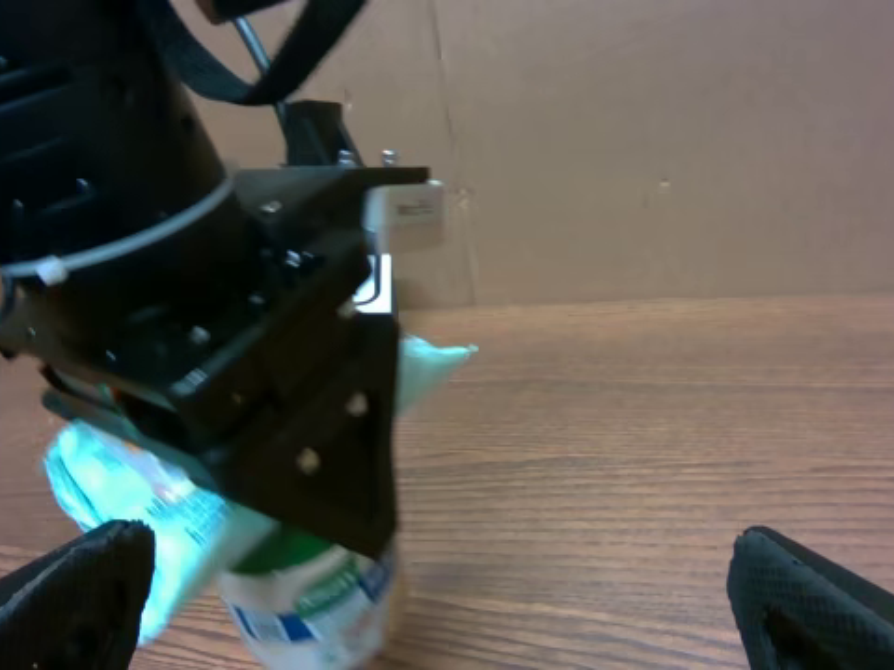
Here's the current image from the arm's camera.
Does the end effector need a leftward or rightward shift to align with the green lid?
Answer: Left
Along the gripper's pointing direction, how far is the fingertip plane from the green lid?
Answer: About 2.6 inches
